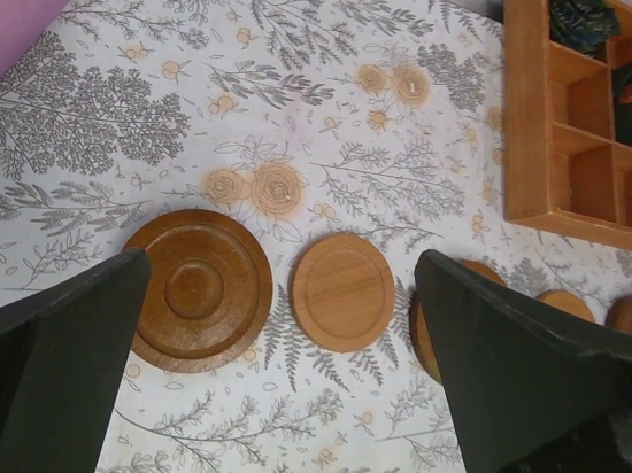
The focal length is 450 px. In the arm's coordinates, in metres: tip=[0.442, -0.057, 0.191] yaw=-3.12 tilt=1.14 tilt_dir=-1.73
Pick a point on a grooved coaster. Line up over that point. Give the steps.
Grooved coaster: at (209, 294)
Spot straight below the gripper: (192, 285)
Error right in the image ≈ 0.013 m
Error up in the image ≈ -0.006 m
Image right, in the arm's axes = (cos(yaw), sin(yaw)) = (cos(-3.12), sin(-3.12)) = (-1.000, -0.022)
Image up, in the arm's axes = (-sin(yaw), cos(yaw)) = (0.022, -1.000)
Move = error right × image right + error up × image up = 0.013 × (-1.000, -0.022) + (-0.006) × (0.022, -1.000) = (-0.013, 0.006) m
New position = tip + move = (0.442, -0.057) + (-0.013, 0.006) = (0.429, -0.051) m
Distance to move = √((-0.013)² + 0.006²) = 0.014 m
Lined up to begin with (within 0.02 m)? 0.014 < 0.02, so yes
